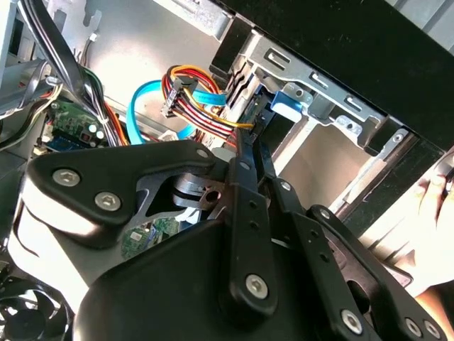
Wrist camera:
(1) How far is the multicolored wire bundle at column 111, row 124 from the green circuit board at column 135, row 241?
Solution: I get 191 millimetres.
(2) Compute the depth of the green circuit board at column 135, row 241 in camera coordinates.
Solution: Estimated at 376 millimetres.
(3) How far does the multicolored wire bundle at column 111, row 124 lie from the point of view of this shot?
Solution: The depth is 244 millimetres.
